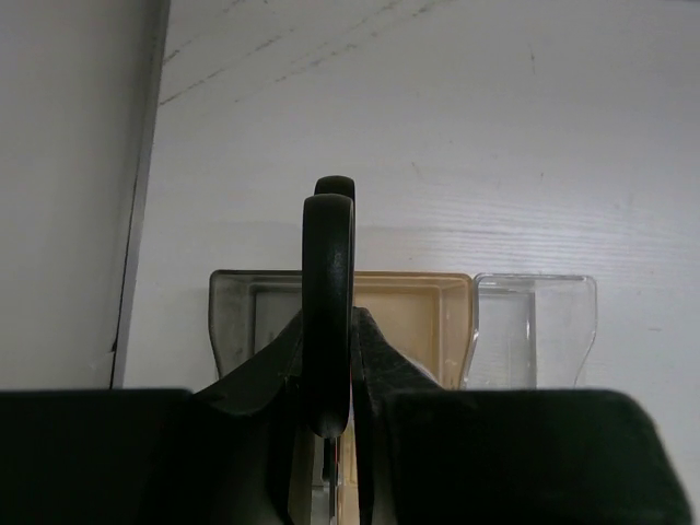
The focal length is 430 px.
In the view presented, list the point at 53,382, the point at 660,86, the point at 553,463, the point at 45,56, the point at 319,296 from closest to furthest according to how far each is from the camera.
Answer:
the point at 553,463
the point at 319,296
the point at 45,56
the point at 53,382
the point at 660,86

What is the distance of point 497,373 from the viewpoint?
318 millimetres

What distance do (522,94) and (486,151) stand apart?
0.185 feet

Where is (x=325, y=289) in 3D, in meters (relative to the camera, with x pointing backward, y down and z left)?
(-0.098, 0.005, 0.006)

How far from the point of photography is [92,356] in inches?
12.85

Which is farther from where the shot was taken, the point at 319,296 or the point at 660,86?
the point at 660,86

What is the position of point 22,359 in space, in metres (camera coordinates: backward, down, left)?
(-0.260, 0.056, 0.203)

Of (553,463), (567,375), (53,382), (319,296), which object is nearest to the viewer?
(553,463)

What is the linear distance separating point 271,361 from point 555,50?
0.364 metres

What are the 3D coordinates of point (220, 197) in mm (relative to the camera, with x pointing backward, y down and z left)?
(-324, -54, 101)

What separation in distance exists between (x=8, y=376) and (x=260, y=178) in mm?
203

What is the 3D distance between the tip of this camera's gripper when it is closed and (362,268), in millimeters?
174

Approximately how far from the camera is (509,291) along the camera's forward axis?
1.061 ft

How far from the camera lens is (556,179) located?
0.332 metres

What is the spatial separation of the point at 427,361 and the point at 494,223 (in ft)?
0.384

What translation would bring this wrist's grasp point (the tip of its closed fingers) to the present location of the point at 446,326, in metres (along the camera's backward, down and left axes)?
(-0.170, 0.027, -0.076)

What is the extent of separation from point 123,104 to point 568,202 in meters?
0.356

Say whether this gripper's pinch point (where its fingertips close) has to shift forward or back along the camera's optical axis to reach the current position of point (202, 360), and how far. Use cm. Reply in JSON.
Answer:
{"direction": "forward", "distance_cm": 16.4}

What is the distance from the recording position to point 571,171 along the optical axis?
33.3 cm

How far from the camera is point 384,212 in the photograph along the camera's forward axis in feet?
1.071

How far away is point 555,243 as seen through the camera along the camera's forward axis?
1.076 feet

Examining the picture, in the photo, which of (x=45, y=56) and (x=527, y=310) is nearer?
(x=45, y=56)

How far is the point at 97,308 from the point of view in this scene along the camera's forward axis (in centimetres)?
32.5

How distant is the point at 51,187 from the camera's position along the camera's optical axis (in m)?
0.271

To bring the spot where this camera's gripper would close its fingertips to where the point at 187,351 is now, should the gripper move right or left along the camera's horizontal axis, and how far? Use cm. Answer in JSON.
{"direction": "left", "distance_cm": 11.6}
